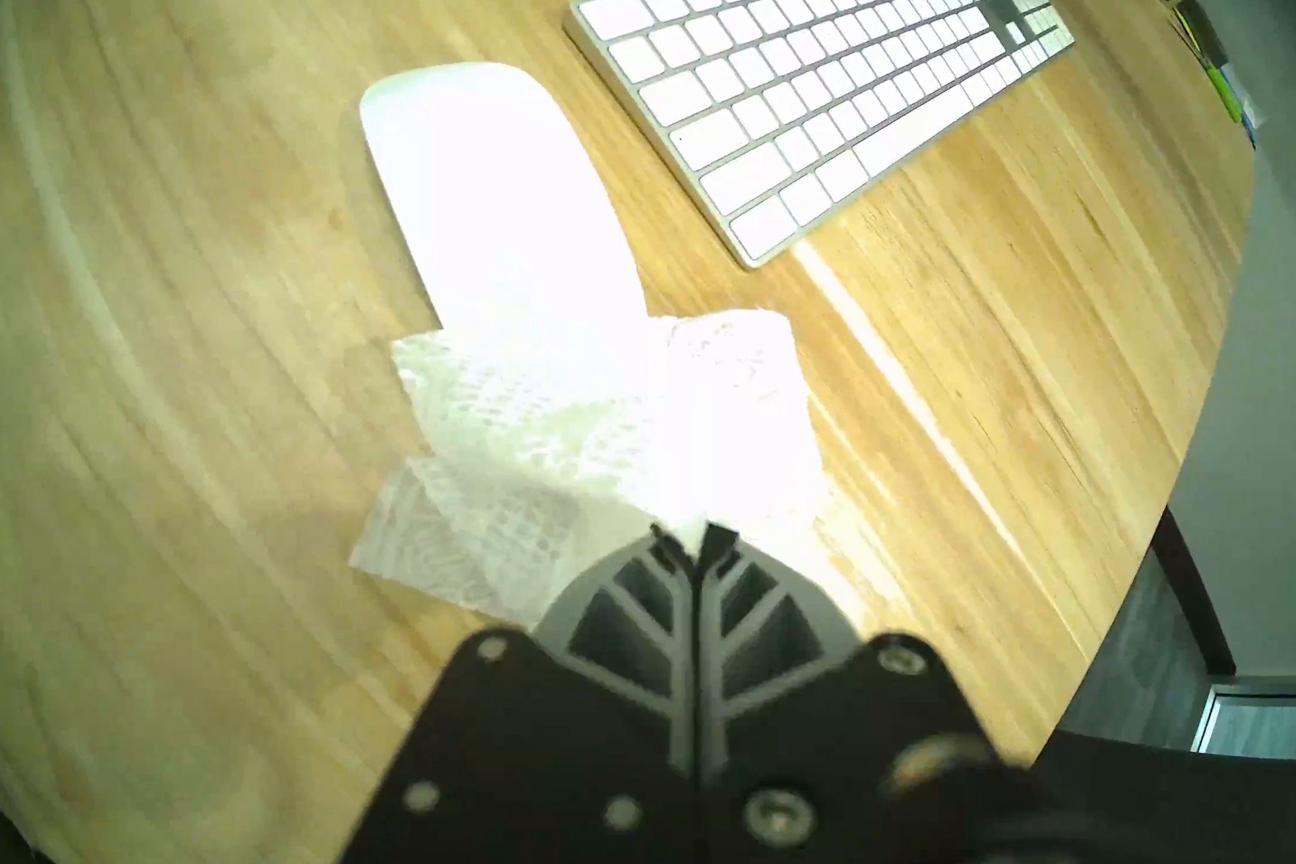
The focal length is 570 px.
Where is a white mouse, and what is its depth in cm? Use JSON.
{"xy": [489, 176], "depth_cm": 15.6}
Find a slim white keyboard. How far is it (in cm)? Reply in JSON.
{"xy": [783, 78], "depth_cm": 22.7}
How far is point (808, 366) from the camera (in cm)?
20.6
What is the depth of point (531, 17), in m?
0.19
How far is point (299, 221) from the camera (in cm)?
14.3
